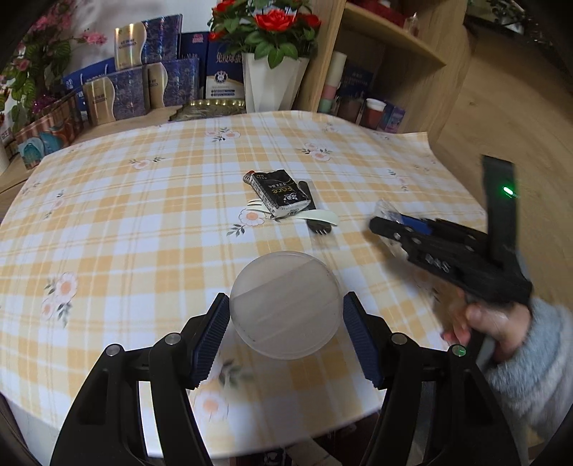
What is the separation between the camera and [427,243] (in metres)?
0.15

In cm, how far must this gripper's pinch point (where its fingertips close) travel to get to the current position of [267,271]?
1.8

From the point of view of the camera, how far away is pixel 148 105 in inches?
19.83

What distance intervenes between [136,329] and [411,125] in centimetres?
91.3

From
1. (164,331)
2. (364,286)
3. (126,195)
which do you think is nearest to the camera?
(164,331)

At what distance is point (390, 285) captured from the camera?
0.737 ft

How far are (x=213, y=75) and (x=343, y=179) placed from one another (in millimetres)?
593

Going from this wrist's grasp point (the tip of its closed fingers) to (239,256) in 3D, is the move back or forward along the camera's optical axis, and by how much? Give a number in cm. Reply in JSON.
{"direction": "forward", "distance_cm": 8.5}

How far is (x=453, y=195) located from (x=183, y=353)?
0.61m

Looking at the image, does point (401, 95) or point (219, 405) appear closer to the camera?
point (219, 405)

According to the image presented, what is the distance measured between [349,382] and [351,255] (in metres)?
0.14

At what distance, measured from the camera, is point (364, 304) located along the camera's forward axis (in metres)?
0.20

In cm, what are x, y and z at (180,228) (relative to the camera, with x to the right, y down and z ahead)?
(-11.4, -1.0, 22.3)

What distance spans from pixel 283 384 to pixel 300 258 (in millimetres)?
102

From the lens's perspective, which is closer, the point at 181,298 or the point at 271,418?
the point at 271,418

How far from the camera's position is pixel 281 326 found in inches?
4.57

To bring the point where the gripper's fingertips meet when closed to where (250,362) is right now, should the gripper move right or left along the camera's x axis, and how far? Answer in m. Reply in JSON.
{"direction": "left", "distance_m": 0.027}

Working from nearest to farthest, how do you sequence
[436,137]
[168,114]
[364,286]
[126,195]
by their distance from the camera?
[364,286] → [126,195] → [168,114] → [436,137]

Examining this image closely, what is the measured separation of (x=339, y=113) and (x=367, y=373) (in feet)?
2.34

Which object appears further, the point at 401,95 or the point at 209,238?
the point at 401,95

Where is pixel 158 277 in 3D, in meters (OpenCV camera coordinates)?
(-0.120, 0.037, 0.182)

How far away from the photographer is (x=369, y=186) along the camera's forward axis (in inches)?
13.79

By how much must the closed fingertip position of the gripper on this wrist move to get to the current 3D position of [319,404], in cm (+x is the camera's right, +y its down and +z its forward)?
(2.8, 9.7, 0.7)

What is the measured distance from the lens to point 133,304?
15.9 cm

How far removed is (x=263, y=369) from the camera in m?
0.15

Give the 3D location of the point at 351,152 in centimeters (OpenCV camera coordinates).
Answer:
(14.0, -18.0, 42.7)

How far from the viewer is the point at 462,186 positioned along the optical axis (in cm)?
51.3
